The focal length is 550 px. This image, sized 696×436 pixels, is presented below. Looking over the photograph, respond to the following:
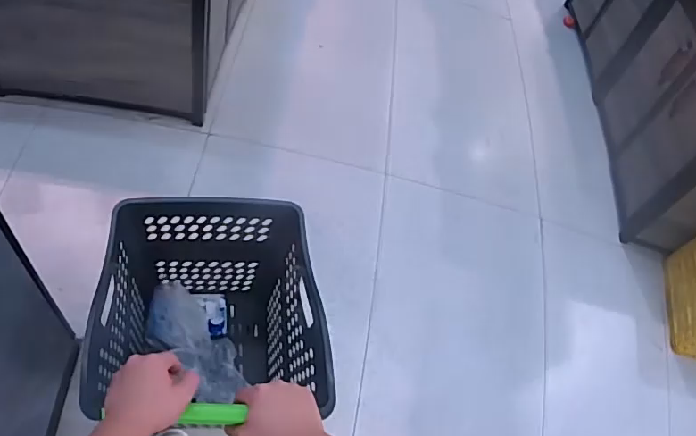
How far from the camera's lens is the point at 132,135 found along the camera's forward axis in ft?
5.590

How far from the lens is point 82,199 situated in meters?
1.635

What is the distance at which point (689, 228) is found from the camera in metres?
1.855

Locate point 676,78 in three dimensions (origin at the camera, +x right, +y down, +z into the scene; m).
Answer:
(1.282, -0.566, 1.798)

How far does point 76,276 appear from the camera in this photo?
1588 mm

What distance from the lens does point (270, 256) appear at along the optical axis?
1.241m

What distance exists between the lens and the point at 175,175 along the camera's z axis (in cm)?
168.4

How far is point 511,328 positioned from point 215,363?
3.071 feet

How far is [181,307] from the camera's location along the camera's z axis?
129.3 centimetres

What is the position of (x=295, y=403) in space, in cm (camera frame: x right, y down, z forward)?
(-5.2, 19.2, 54.7)

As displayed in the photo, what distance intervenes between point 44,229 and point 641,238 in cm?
222.6

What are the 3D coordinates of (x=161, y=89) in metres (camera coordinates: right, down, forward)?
(-0.552, -0.403, 1.575)

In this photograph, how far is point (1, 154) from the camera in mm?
1558

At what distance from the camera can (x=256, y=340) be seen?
1.355 meters

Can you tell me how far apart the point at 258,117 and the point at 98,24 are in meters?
0.631
